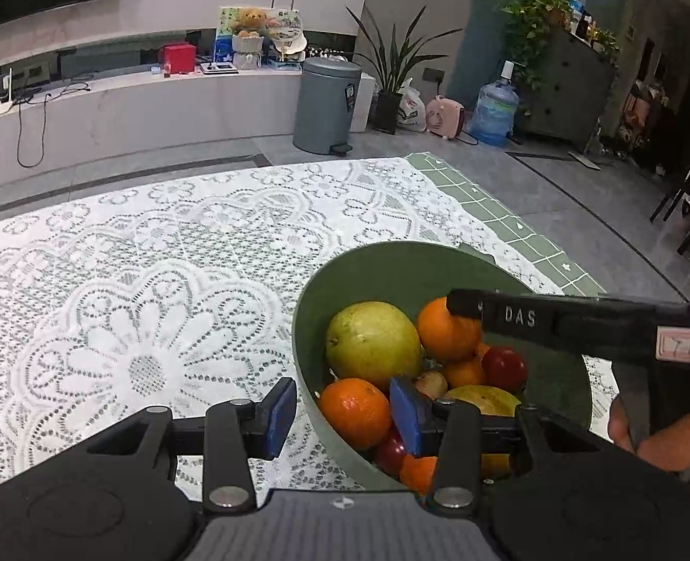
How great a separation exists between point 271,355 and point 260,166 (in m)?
1.30

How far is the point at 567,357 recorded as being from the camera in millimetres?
236

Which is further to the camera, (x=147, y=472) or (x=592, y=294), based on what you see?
(x=592, y=294)

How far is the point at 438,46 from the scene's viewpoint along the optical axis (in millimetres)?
2020

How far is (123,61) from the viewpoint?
4.350ft

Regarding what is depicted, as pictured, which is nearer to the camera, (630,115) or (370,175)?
(370,175)

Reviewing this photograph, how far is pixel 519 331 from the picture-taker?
148 millimetres

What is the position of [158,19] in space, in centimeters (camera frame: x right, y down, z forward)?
(-82.1, -117.0, 125.7)

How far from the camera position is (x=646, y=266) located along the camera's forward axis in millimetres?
1551

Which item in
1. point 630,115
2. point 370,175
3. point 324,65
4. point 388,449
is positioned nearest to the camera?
point 388,449

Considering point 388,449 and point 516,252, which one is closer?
point 388,449

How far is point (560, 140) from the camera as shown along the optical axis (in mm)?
2912

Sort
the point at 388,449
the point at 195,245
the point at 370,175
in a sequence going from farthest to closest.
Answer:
the point at 370,175 > the point at 195,245 > the point at 388,449

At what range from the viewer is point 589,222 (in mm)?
1736

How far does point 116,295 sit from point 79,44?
1643 millimetres

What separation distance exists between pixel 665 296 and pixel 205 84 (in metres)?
2.31

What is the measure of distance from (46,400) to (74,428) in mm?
35

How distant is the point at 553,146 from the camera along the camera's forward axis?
280.8 cm

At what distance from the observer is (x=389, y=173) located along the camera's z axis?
578mm

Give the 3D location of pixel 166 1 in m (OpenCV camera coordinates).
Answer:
(-0.779, -1.240, 1.211)

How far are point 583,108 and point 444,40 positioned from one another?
1553 mm

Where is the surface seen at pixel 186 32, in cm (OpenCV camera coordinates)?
(-72.8, -115.9, 139.2)

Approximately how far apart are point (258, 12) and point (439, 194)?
153.1 centimetres
